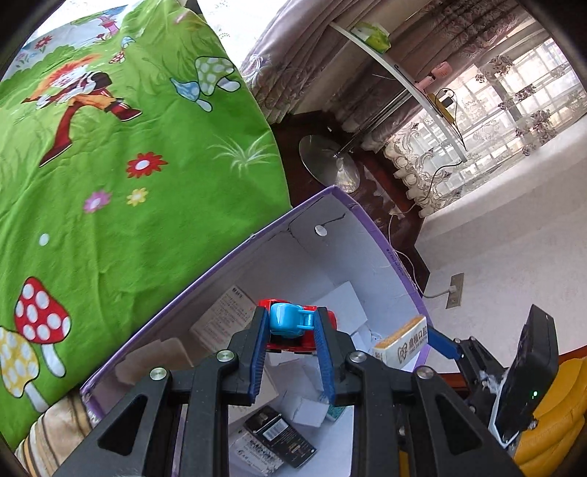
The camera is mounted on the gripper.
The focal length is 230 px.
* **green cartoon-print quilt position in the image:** (128, 165)
